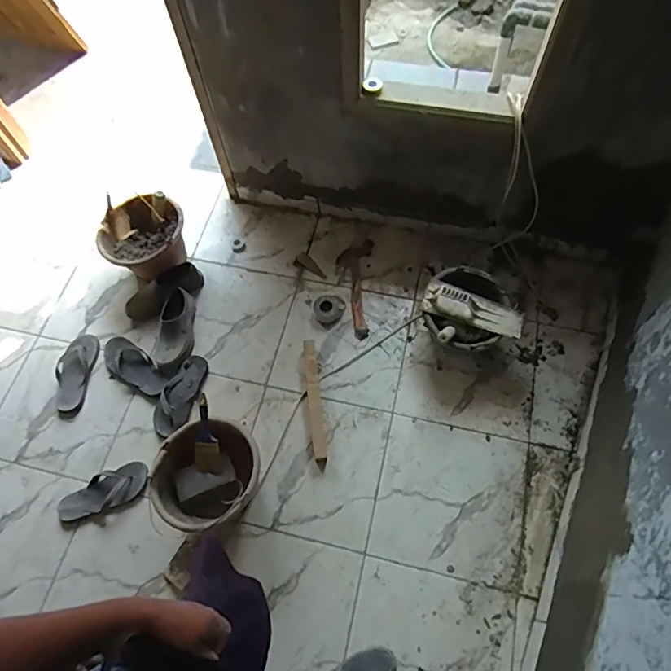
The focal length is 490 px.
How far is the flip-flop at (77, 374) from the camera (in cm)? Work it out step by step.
Edge pixels: (86, 334), (60, 415)
Real size parallel to the image plane ~ 27.1 cm
Apparent size = sqrt((86 - 60)**2 + (415 - 334)**2) = 85 px
Distance from the camera = focal length * real size / apparent size = 490 * 27.1 / 85 = 156.2 cm
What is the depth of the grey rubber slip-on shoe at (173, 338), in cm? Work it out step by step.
Edge pixels: (186, 291), (165, 377)
Real size parallel to the image plane ~ 28.2 cm
Apparent size = sqrt((186 - 165)**2 + (377 - 291)**2) = 89 px
Distance from the camera = focal length * real size / apparent size = 490 * 28.2 / 89 = 155.3 cm
